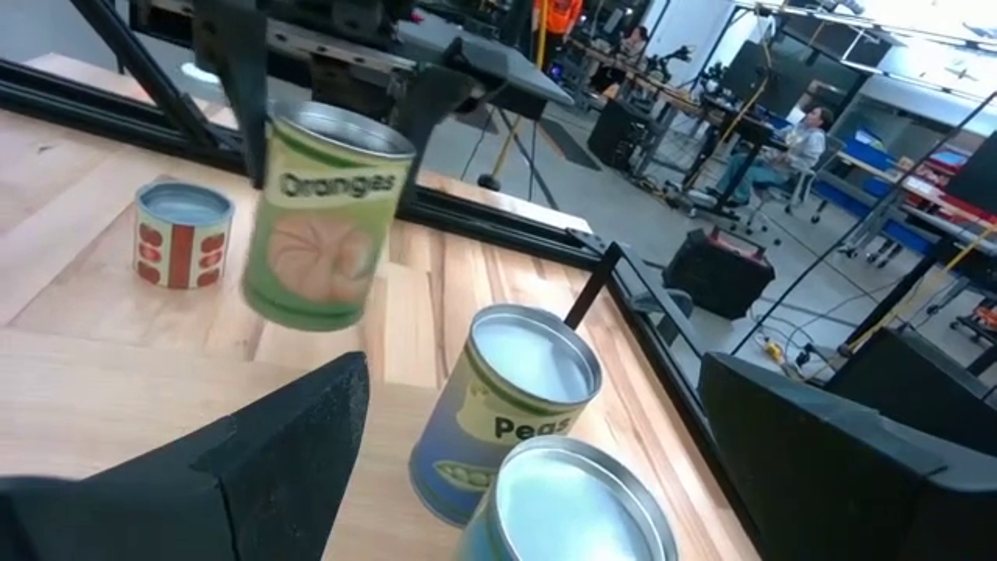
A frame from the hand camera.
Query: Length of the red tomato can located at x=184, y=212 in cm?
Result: 8.2
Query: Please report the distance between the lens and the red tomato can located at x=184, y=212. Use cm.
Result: 36.9
